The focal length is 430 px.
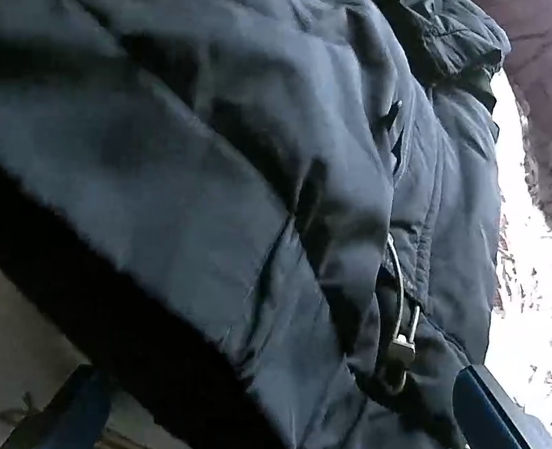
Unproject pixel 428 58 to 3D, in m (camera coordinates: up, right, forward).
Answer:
(0.134, 0.121, 0.305)

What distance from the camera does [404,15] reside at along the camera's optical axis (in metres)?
0.295

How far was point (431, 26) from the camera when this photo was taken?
0.319 metres

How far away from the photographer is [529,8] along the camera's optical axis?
0.968 metres

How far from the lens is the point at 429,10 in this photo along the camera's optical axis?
345 millimetres

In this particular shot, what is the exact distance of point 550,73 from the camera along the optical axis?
3.472ft

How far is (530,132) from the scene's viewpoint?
1143 millimetres

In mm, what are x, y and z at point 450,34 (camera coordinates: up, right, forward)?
(176, 157, 336)

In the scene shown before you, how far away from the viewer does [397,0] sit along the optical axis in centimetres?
29.1

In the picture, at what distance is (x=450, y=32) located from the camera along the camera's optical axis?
33.7 cm

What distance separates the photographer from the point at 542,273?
94.3 centimetres
